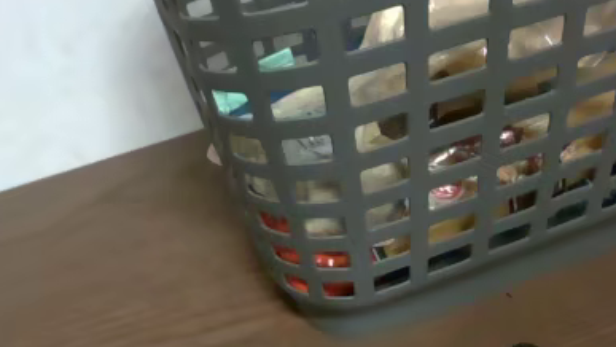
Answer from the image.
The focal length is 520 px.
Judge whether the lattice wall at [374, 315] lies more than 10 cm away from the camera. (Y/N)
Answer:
Y
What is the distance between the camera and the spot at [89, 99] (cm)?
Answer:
approx. 56.3 cm
